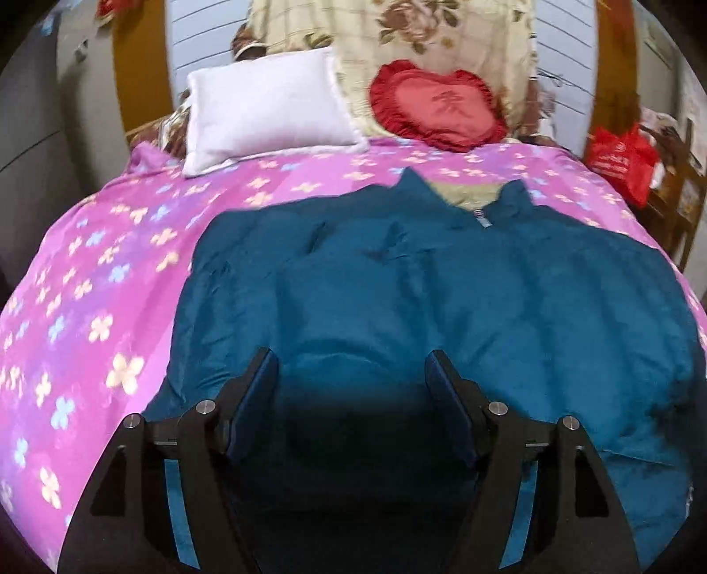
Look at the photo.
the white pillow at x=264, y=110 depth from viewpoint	49.5 cm
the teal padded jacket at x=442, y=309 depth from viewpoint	13.0 cm
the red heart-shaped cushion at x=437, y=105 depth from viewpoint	64.7 cm
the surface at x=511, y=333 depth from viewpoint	11.2 cm
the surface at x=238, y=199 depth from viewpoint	36.1 cm
